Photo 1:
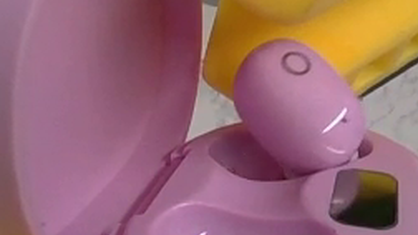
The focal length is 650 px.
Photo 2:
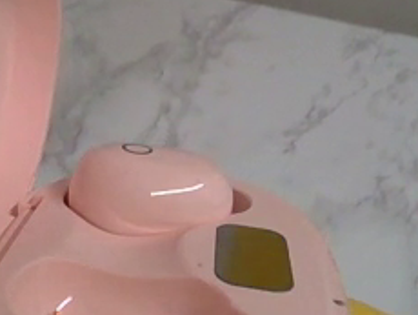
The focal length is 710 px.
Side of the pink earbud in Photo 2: left.
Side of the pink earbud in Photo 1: right.
